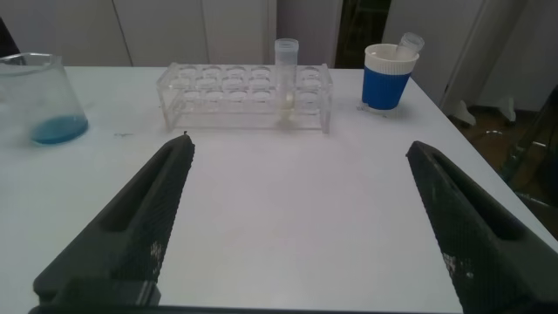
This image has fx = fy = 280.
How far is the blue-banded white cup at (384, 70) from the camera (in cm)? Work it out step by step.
True span ≈ 10.4 cm
Edges: (370, 108), (395, 44)
Apparent span = √((395 − 370)² + (108 − 44)²) = 69 px
Distance = focal length × true span ÷ apparent span = 280 × 10.4 ÷ 69 = 42.2 cm
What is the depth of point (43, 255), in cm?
25.8
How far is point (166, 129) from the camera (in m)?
0.42
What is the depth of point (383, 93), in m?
0.43
